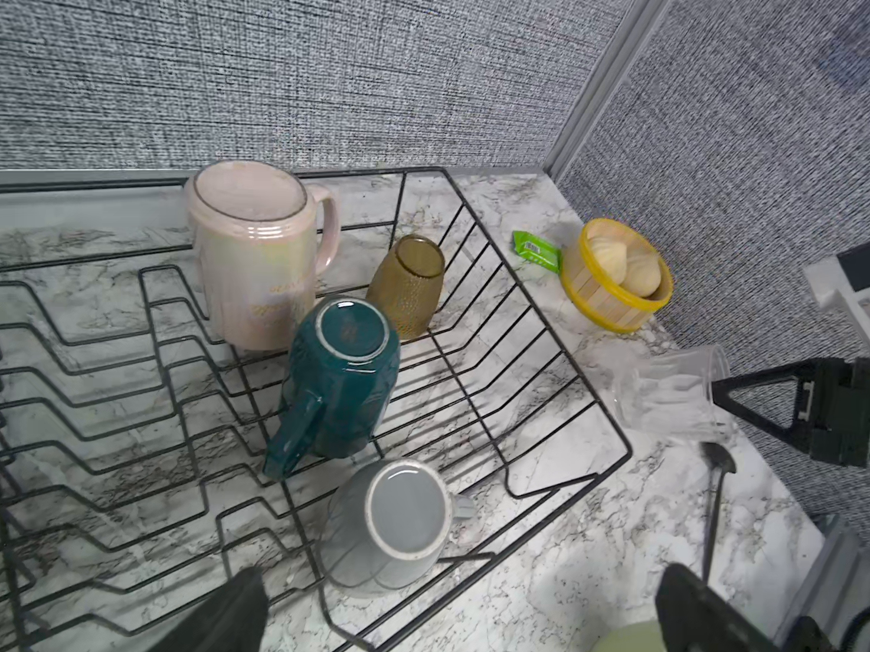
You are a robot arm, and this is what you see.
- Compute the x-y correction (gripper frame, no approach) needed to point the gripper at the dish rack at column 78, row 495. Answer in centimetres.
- The gripper should go 25.5 centimeters left and 10.9 centimeters down.
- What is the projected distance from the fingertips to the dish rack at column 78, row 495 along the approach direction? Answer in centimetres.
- Looks like 13.8 centimeters.
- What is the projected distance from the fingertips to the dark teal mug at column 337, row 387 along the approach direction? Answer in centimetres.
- Looks like 15.3 centimeters.
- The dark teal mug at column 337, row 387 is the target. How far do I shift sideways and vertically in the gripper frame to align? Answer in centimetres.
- Go 7.3 centimeters left and 3.9 centimeters down.
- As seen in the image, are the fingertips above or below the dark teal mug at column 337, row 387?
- In the image, the fingertips are below the dark teal mug at column 337, row 387.
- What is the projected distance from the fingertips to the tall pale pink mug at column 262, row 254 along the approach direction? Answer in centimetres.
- Looks like 20.9 centimeters.
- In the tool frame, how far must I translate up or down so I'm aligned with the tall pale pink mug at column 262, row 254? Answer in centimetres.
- It's 2.7 centimeters up.
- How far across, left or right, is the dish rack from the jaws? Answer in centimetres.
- About 25.5 centimeters left, I think.
